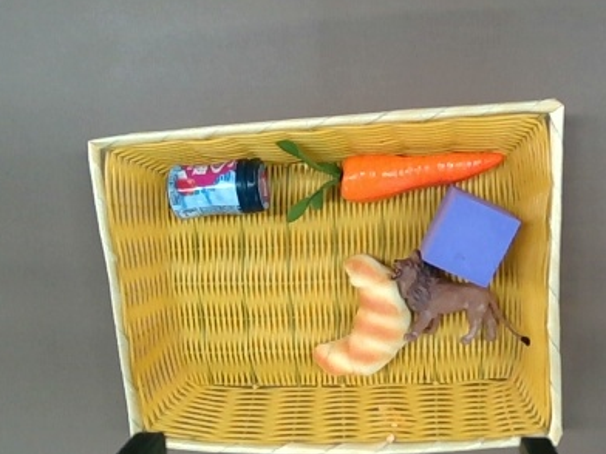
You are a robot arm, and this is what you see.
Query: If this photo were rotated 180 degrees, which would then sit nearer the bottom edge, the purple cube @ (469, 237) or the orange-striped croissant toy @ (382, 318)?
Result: the purple cube
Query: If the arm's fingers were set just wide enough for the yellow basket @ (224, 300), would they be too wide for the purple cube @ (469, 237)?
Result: yes
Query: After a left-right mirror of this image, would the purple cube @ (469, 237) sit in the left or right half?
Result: left
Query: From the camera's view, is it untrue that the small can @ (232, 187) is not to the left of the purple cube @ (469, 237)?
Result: yes
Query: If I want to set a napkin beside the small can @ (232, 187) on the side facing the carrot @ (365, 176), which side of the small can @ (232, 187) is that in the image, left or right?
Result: right
